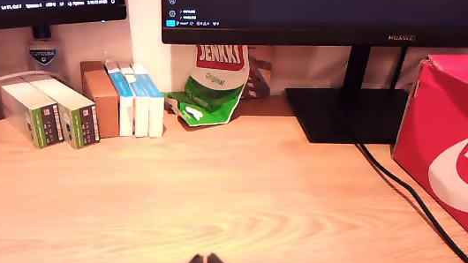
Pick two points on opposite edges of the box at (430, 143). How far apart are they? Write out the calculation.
Actual size: about 13.7 cm
Edges: (430, 56), (430, 193)
Size in the image = 193 - 56 = 137 px
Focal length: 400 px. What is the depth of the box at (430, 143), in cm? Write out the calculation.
Distance from the camera = focal length * actual size / size in the image = 400 * 13.7 / 137 = 40.0 cm
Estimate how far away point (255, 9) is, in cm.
45.3
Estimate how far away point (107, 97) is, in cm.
47.2
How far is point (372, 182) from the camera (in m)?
0.418
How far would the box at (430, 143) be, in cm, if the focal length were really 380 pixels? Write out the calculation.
Distance from the camera = focal length * actual size / size in the image = 380 * 13.7 / 137 = 38.0 cm
